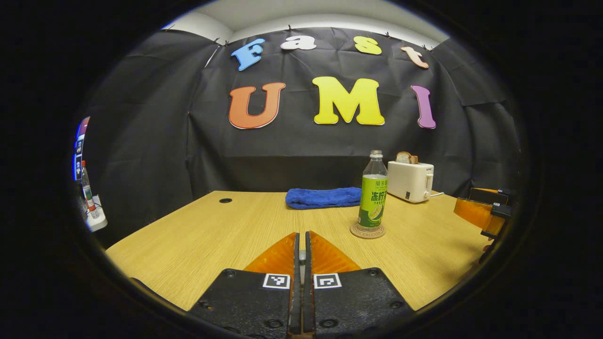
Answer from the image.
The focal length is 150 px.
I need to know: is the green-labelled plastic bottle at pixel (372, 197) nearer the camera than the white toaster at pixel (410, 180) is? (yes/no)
Yes.

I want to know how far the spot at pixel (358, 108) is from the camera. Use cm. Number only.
60.0

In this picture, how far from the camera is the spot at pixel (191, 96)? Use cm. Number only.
60.5

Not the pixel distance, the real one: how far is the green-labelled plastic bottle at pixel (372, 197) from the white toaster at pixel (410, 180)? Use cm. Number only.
27.2

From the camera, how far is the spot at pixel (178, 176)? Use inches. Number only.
24.0

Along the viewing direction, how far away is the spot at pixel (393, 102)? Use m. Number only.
0.564

